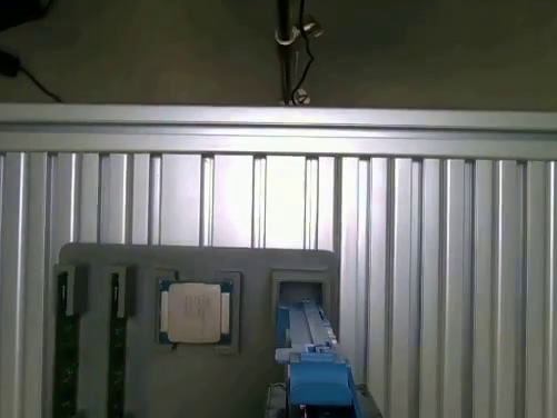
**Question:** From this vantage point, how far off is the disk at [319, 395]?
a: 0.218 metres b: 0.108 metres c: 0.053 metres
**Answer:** b

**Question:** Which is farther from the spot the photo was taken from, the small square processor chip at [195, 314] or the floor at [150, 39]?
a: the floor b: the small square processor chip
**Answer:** a

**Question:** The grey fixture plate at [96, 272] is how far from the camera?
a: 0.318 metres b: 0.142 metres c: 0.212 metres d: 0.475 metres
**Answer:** a

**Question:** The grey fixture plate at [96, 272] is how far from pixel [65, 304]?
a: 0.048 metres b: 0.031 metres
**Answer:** b

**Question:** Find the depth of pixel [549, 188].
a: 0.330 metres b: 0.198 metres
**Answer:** a

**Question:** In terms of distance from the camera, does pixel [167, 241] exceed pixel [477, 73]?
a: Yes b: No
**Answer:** b

